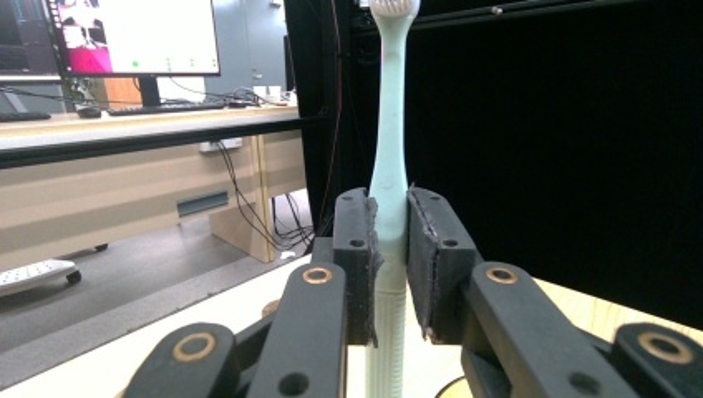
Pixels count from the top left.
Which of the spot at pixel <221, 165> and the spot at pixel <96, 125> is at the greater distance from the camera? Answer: the spot at pixel <221, 165>
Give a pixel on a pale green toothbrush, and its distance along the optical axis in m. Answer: <388, 156>, 0.1m
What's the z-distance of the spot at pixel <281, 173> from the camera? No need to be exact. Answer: around 1.6m
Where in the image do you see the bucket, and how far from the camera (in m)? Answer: I don't see any bucket in this image.
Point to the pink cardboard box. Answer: I can't tell, because I don't see any pink cardboard box.
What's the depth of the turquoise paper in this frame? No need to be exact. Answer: No turquoise paper in view, so I can't say.
